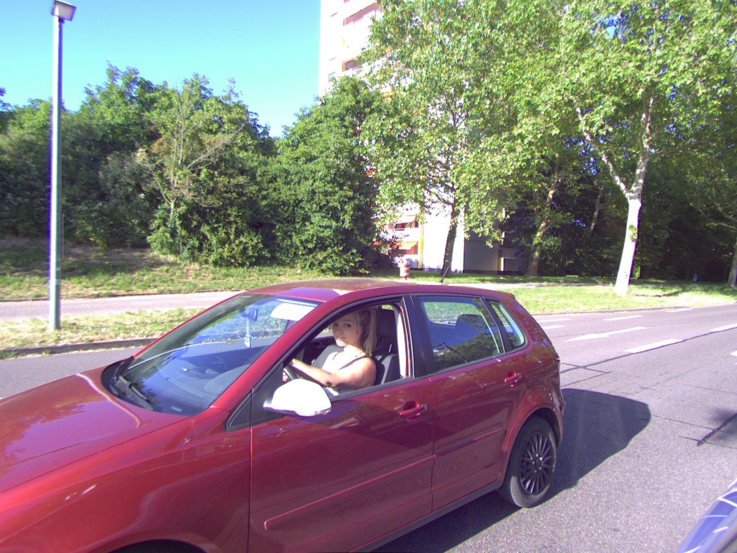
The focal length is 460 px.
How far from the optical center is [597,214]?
132 ft

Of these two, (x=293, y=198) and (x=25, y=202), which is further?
(x=293, y=198)

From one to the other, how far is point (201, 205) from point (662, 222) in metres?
43.4

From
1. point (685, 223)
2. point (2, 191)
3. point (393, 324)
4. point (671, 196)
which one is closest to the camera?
point (393, 324)

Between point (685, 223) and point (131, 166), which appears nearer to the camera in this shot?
point (131, 166)

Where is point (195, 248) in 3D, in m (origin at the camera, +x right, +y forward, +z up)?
(-7.37, 19.44, 1.17)

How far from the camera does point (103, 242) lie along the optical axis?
18.3m

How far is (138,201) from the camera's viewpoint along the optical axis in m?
19.5

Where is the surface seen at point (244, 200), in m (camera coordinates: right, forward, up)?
(-5.90, 21.55, 3.44)

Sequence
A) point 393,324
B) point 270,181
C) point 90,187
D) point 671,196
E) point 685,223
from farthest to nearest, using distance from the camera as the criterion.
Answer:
point 685,223, point 671,196, point 270,181, point 90,187, point 393,324

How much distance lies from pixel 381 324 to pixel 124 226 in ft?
61.1

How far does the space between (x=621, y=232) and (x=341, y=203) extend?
35.0m

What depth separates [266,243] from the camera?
22431 millimetres

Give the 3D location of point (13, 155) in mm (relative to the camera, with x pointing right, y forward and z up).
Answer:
(-15829, 20182, 5200)

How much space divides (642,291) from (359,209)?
50.0ft

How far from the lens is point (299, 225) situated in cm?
2159

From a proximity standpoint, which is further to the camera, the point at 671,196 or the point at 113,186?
the point at 671,196

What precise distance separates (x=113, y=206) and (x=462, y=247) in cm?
3274

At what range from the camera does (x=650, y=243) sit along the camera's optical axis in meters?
44.1

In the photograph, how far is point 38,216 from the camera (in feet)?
59.4

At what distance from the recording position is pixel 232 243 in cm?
2013

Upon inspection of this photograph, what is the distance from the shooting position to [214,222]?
65.7ft

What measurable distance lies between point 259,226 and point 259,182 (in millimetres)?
3673
